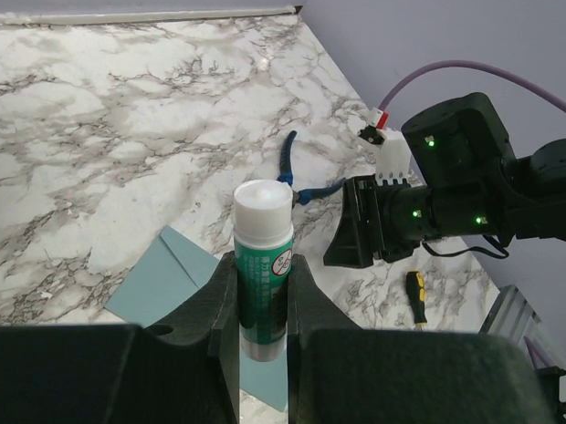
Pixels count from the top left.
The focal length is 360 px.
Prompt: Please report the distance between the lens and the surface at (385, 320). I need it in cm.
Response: About 52.1 centimetres

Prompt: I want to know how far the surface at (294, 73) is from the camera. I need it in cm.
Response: About 66.8 centimetres

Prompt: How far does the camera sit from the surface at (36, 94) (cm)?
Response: About 40.3 centimetres

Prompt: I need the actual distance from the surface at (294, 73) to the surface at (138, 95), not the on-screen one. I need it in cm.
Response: About 30.7 centimetres

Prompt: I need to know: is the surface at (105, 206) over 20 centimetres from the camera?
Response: Yes

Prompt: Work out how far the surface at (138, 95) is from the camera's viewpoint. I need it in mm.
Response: About 472 millimetres

